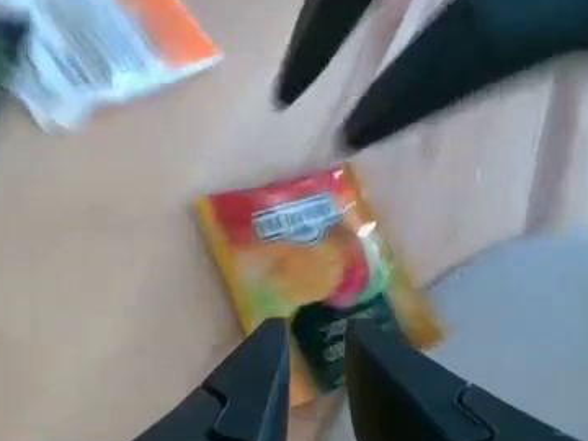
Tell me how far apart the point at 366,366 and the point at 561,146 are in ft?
0.703

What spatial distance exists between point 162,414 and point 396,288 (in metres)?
0.090

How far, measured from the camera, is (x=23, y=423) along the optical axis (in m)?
0.126

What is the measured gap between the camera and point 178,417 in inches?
2.47

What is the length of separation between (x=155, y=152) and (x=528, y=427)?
0.144 metres

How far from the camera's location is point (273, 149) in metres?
0.195

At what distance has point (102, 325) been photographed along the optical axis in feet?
0.473

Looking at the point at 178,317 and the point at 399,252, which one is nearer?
the point at 178,317

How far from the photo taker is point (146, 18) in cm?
19.9

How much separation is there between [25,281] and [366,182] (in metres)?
0.123

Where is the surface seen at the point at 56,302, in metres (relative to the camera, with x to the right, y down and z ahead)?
(-0.066, 0.023, 0.143)

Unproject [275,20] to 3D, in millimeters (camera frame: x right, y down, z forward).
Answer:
(-8, -84, 228)

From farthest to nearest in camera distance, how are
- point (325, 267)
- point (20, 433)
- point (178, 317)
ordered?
1. point (325, 267)
2. point (178, 317)
3. point (20, 433)

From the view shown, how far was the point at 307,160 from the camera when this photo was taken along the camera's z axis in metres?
0.198

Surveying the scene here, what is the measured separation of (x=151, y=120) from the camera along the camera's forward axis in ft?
0.597

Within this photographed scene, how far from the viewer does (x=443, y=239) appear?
0.671 ft

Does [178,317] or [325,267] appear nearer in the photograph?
[178,317]

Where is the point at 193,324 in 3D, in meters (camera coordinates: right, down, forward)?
(-0.030, 0.031, 0.154)

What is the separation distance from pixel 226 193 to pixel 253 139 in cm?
2.8

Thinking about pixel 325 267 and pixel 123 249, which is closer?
pixel 123 249

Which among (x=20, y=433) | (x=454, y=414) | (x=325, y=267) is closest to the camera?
(x=454, y=414)

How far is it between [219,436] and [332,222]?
0.134 meters

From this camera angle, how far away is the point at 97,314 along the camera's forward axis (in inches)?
5.72
